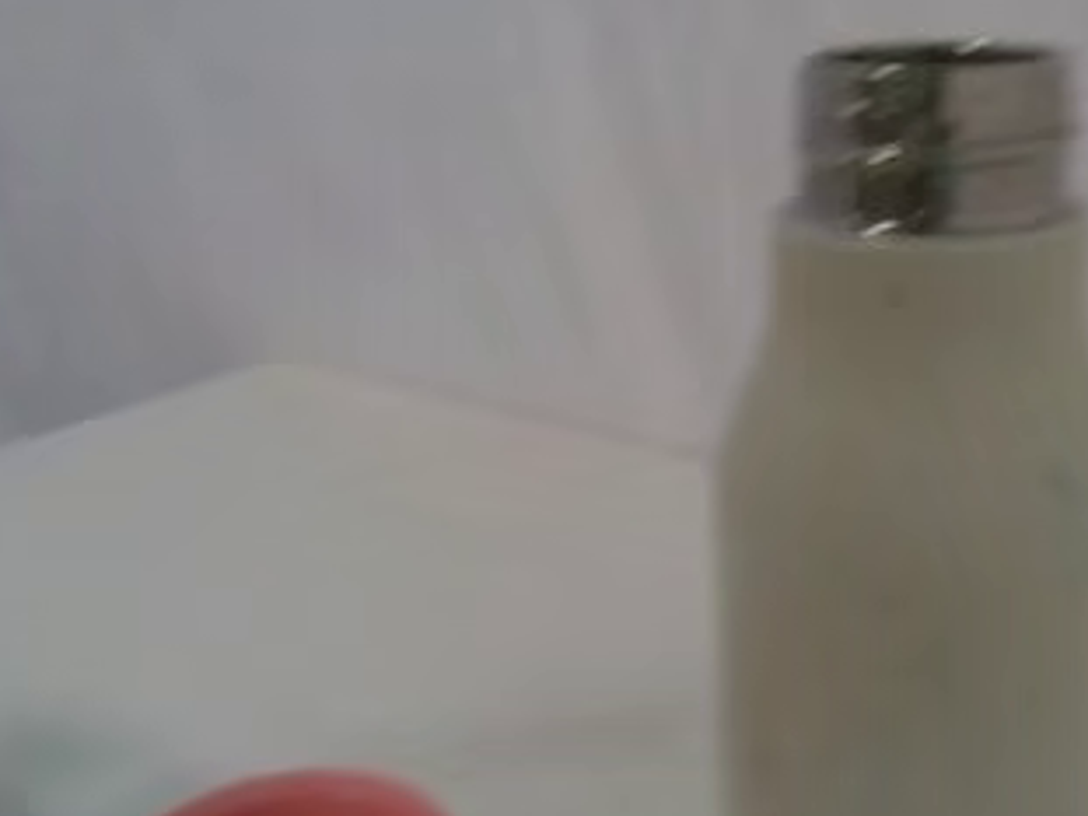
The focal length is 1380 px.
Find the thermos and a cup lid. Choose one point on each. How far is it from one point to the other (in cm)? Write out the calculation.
Thermos: at (921, 712), depth ≈ 21.1 cm
Cup lid: at (939, 145), depth ≈ 18.4 cm
Offset in the image plane ≈ 7.9 cm
Depth offset = 21.1 − 18.4 = 2.7 cm
Distance = √(offset in the image plane² + depth offset²) = √(7.9² + 2.7²) = 8.3 cm
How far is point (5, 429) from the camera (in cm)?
106.2
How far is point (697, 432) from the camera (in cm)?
65.9
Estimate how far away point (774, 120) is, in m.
0.554
